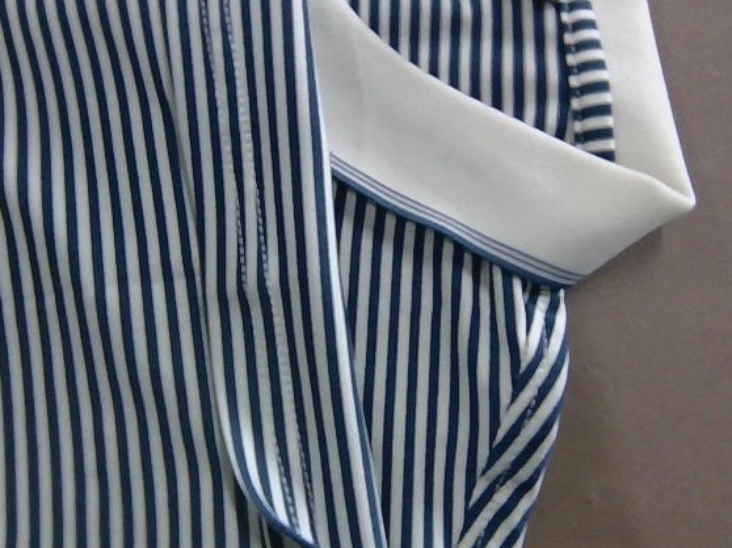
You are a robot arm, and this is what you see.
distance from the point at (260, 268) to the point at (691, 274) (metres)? 0.127 metres.
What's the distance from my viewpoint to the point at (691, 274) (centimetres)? 18.2 centimetres.
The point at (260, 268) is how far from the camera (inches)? 6.6 inches.
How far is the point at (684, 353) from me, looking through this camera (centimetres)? 17.9 centimetres.
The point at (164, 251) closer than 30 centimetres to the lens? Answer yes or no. Yes.
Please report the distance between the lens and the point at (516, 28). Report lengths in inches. 7.3 inches.
